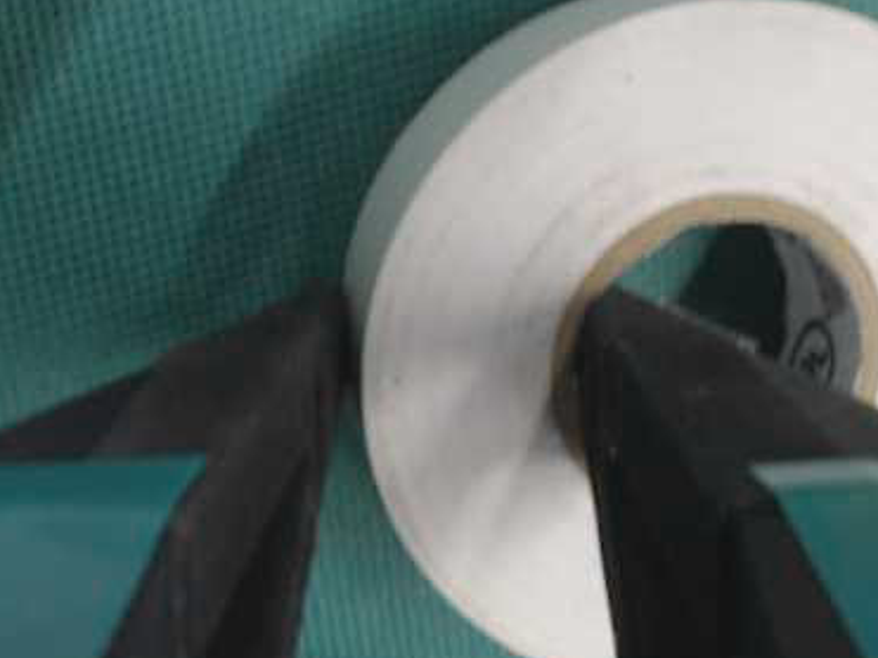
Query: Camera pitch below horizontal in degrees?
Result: 67 degrees.
